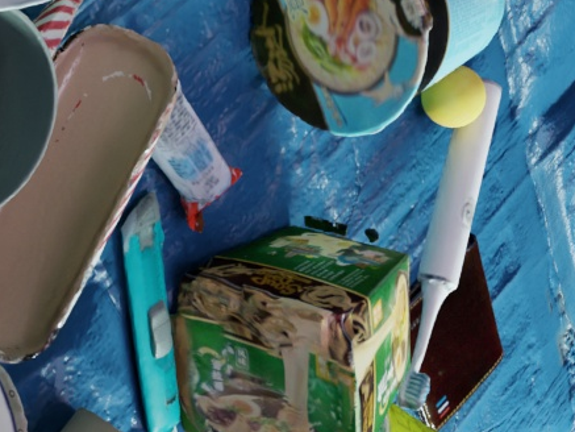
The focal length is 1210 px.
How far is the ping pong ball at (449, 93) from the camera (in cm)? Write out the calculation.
Opposite edges: (428, 117), (483, 80)
Physical size ≈ 4.2 cm
Apparent size = √((483 - 428)² + (117 - 80)²) = 66 px
Distance = focal length × physical size / apparent size = 1210 × 4.2 / 66 = 77.0 cm
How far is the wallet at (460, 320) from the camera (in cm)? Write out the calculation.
Opposite edges: (476, 240), (419, 415)
Physical size ≈ 13.2 cm
Apparent size = √((476 - 419)² + (415 - 240)²) = 184 px
Distance = focal length × physical size / apparent size = 1210 × 13.2 / 184 = 86.8 cm
